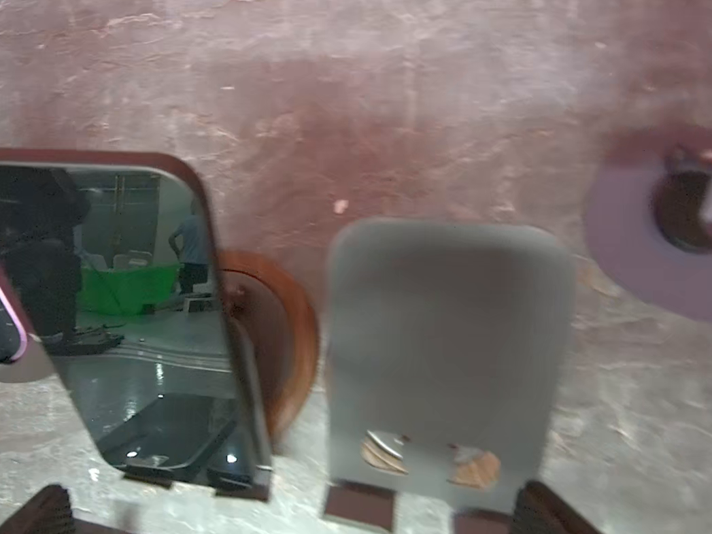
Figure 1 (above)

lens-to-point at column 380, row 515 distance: 161 millimeters
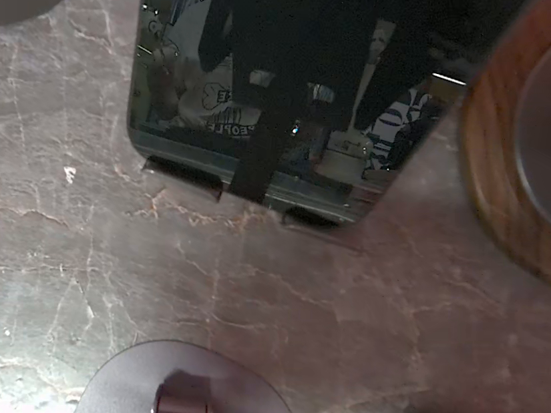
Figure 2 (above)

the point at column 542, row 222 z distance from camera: 162 millimeters
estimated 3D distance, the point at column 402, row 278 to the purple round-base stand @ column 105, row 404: 109 millimeters
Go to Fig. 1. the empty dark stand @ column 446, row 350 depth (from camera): 144 millimeters
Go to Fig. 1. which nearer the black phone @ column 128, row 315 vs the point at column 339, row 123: the black phone @ column 128, row 315
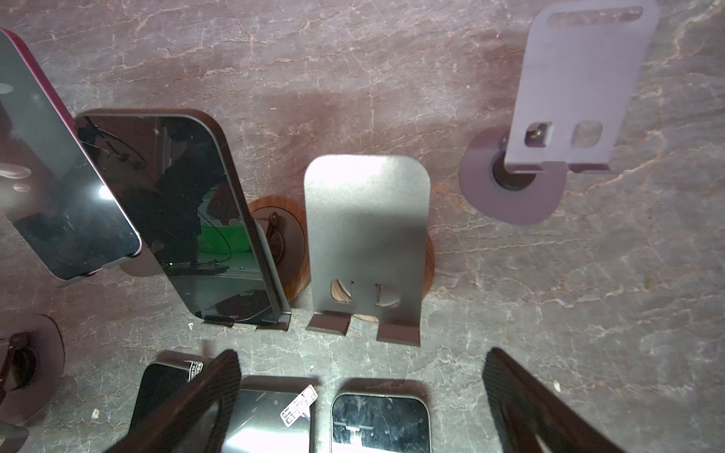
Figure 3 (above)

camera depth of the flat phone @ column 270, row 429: 189 millimeters
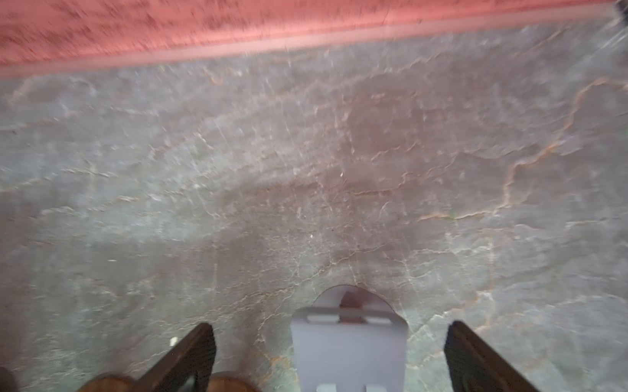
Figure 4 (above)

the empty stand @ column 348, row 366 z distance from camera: 140 millimeters
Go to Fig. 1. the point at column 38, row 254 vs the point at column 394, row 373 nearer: the point at column 38, row 254
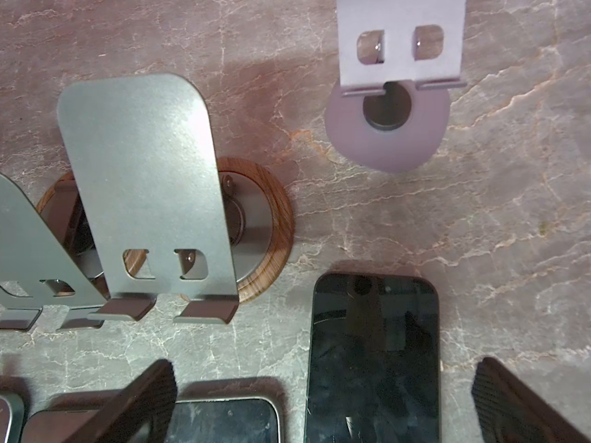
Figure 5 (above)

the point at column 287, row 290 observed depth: 199 millimeters
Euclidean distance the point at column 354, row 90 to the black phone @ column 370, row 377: 145 millimeters
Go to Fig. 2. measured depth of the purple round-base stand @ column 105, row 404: 146 millimeters
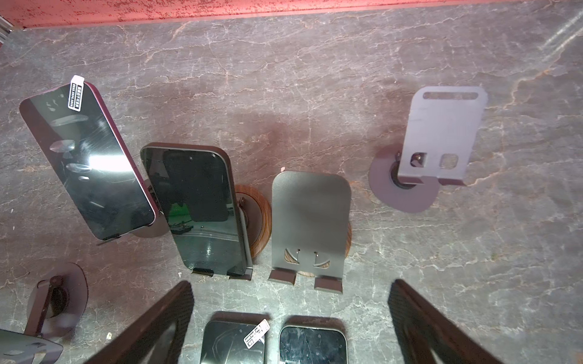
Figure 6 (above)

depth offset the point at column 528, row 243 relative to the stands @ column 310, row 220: 43 millimeters
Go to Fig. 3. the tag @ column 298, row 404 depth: 190 millimeters
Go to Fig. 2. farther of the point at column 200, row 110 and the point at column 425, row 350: the point at column 425, row 350
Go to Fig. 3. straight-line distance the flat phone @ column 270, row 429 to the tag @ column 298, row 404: 27 millimeters
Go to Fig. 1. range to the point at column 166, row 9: 275 millimeters
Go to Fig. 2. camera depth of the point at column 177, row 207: 156 millimeters
